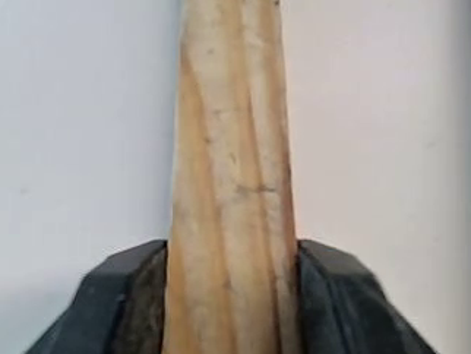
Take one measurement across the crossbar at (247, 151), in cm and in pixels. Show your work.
Physical size: about 2.7 cm
Endpoints: (174, 151), (288, 151)
Size in the image = 288 - 174 = 114 px
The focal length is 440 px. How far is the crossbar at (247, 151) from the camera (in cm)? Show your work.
Distance from the camera = focal length * physical size / size in the image = 440 * 2.7 / 114 = 10.4 cm
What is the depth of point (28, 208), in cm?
11.7
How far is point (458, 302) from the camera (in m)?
0.107
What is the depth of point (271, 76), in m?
0.109
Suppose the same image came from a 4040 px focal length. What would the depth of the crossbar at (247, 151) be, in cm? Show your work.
Distance from the camera = focal length * physical size / size in the image = 4040 * 2.7 / 114 = 95.7 cm
